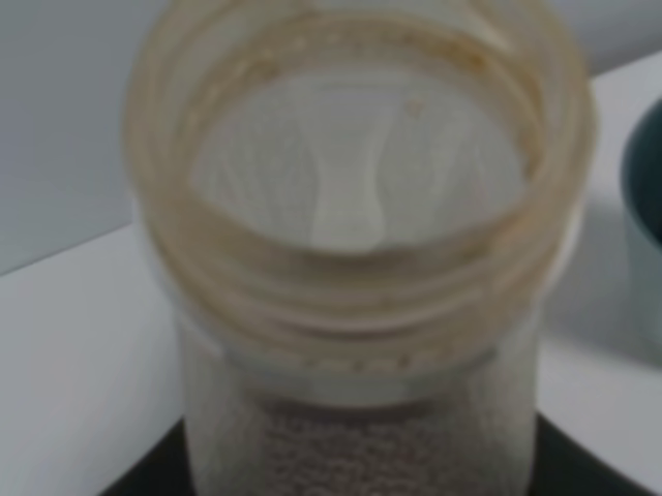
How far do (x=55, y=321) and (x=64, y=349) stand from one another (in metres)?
0.014

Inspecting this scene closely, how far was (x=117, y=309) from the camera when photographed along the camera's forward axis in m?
0.233

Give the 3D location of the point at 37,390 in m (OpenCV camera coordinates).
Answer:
(-0.107, 0.050, 0.227)

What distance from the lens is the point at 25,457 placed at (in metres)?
0.217

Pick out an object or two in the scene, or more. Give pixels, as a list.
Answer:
- small clear squarish plastic bottle (357,258)

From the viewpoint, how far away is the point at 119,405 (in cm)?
21.4

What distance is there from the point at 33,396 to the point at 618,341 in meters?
0.194

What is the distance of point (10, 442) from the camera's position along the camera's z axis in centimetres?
22.1

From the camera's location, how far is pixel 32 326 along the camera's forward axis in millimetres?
241

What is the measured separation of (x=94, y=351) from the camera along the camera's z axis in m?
0.227

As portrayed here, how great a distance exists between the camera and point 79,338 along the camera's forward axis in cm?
23.2

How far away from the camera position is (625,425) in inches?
6.37

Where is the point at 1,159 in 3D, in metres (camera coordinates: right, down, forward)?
(-0.125, -0.034, 0.237)

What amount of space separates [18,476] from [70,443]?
2.2 centimetres
